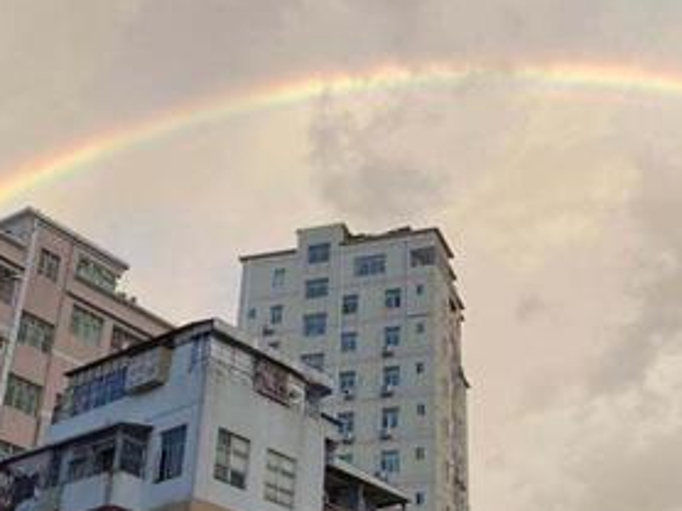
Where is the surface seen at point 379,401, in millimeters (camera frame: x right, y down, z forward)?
(2385, 9139, 72203)

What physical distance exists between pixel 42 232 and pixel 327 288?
2570 cm

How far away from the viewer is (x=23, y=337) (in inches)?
2116

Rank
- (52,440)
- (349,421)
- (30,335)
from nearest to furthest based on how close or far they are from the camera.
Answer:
(52,440)
(30,335)
(349,421)

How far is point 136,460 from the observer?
3566 centimetres

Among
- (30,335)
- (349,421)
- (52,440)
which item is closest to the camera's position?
(52,440)

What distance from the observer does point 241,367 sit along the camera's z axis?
37.0 metres

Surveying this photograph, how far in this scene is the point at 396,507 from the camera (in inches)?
1771

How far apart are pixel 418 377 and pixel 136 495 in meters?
38.9

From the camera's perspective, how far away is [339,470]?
40.5 metres

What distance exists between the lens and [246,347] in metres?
37.2

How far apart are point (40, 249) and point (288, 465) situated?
2340cm

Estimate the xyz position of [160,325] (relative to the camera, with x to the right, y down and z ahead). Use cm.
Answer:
(-950, 369, 6109)

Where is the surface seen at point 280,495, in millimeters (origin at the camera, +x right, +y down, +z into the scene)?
(-1908, 7615, 36802)

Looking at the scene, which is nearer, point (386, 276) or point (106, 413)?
point (106, 413)

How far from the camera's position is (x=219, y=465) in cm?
3473

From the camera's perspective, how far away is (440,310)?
74.2 metres

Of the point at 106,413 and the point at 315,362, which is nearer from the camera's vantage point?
the point at 106,413

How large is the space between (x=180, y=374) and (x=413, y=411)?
36.6 meters

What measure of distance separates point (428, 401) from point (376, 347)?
5.20m

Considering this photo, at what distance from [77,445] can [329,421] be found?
8674 mm

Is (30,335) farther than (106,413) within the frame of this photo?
Yes

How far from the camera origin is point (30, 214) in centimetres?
5635
